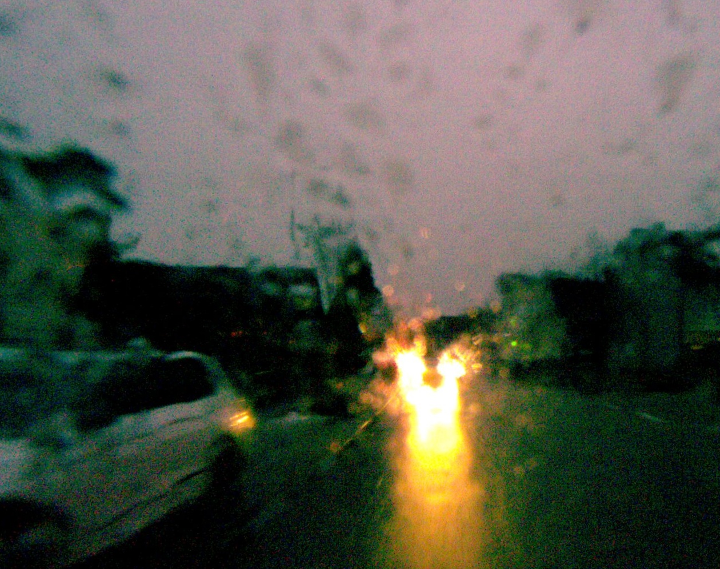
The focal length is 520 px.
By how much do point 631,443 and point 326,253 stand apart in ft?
31.6

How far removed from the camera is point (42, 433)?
3.38 m

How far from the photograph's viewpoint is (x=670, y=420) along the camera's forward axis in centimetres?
1001

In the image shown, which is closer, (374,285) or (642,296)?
(642,296)

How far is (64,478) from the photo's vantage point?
3.35 m

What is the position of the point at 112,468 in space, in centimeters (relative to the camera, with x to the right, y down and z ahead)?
(-163, 127, 375)

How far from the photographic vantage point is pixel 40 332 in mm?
25688

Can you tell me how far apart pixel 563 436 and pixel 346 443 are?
421 centimetres

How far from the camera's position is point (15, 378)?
3891mm

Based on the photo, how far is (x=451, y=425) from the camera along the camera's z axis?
11604 mm

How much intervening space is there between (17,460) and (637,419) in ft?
36.9

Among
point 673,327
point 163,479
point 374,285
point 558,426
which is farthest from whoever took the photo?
point 374,285

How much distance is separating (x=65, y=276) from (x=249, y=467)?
2329 cm

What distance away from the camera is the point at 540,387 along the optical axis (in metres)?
22.7

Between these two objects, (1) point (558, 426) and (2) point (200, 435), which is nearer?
(2) point (200, 435)

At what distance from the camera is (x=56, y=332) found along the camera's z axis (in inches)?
1055

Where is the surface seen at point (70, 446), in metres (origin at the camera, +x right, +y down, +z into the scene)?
(-1.72, 1.01, 3.43)

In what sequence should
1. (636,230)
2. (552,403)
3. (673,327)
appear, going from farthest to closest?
(636,230) → (673,327) → (552,403)

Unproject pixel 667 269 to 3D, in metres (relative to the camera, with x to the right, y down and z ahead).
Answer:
(21.47, -1.12, 33.48)

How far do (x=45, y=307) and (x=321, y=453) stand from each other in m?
21.6

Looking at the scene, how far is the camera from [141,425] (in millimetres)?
4164

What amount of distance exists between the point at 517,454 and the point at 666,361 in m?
31.3
